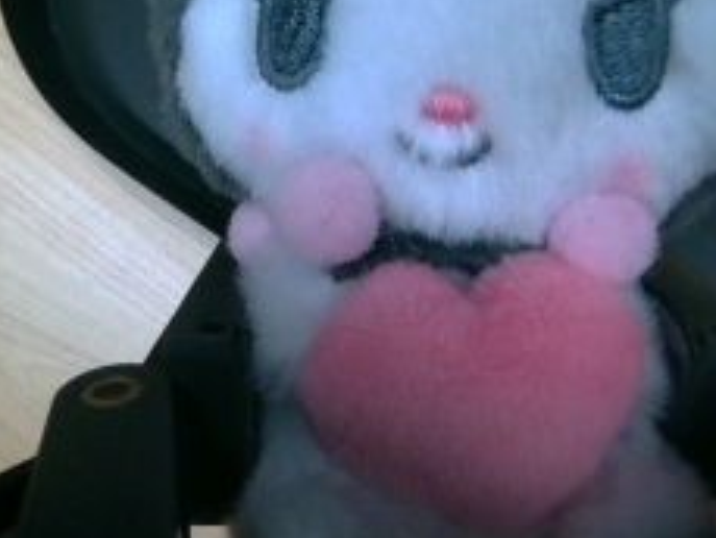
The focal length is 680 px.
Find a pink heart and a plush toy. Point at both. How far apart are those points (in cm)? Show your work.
Pink heart: at (470, 386), depth ≈ 7.0 cm
Plush toy: at (486, 60), depth ≈ 7.0 cm
Gap across the image ≈ 3.4 cm
Depth gap = 7.0 − 7.0 = 0.0 cm
Total distance = √(gap across the image² + depth gap²) = √(3.4² + 0.0²) = 3.4 cm
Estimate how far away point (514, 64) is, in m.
0.07
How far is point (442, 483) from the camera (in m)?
0.07
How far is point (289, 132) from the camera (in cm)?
7.6
